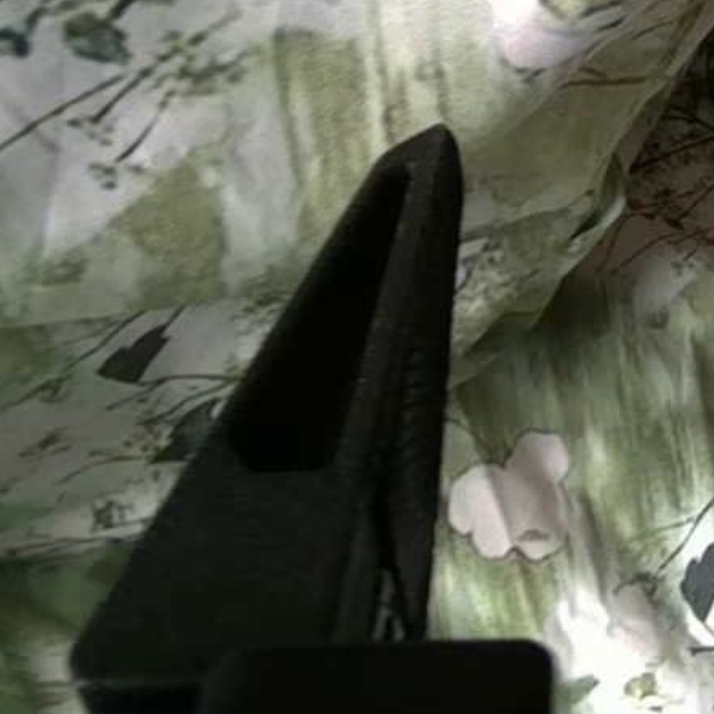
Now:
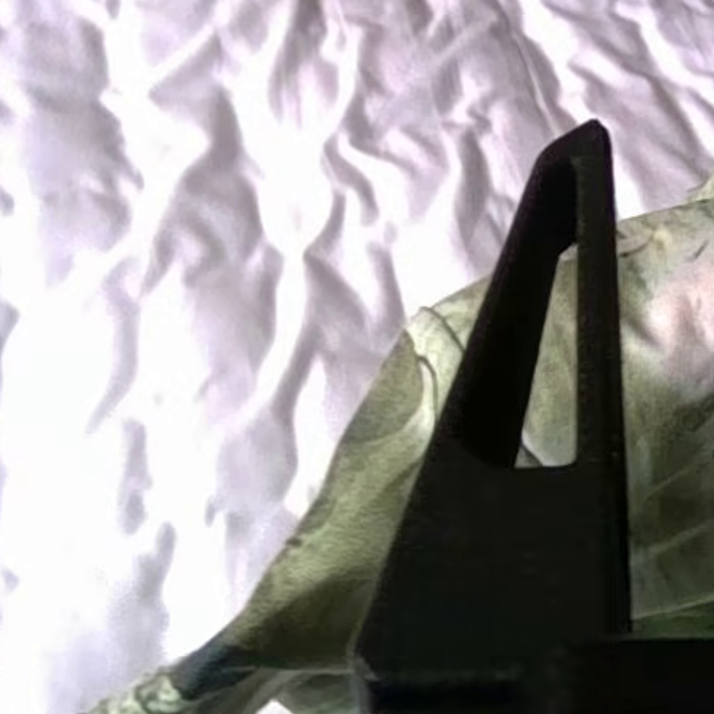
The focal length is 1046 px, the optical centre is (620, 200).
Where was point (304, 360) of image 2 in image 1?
out of view
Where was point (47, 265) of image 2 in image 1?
out of view
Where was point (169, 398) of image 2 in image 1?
out of view
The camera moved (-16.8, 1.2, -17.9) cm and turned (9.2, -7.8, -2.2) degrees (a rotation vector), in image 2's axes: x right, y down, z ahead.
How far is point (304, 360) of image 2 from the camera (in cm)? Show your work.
In image 1: out of view, so can't triangulate
Depth ≈ 51.0 cm
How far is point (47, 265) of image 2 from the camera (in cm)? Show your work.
In image 1: out of view, so can't triangulate
Depth ≈ 52.8 cm
